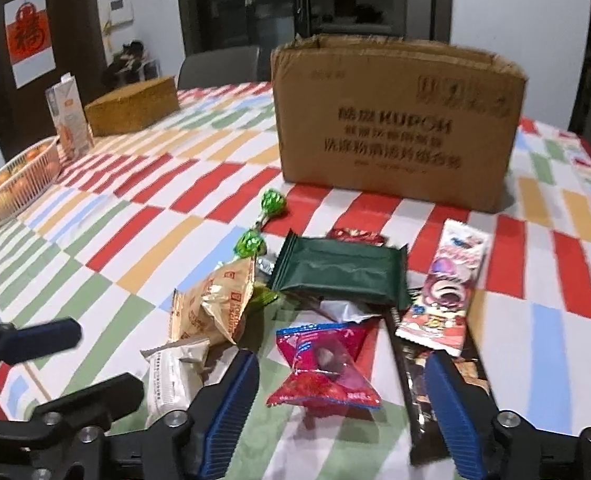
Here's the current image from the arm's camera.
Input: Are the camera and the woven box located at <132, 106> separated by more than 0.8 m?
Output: No
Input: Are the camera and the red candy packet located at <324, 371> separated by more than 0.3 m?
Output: No
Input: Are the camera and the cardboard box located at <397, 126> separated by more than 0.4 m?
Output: No
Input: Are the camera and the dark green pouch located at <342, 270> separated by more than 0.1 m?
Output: Yes
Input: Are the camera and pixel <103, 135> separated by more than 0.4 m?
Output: Yes
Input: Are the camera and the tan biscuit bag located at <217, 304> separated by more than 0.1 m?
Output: Yes
